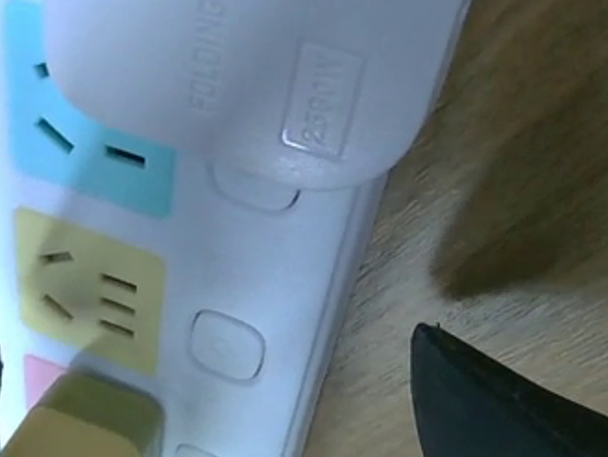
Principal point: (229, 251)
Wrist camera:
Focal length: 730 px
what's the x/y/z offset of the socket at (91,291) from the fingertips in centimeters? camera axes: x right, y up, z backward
-2.1, 1.2, 0.8
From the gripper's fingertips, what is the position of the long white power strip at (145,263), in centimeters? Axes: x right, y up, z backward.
-1.0, 1.7, 1.7
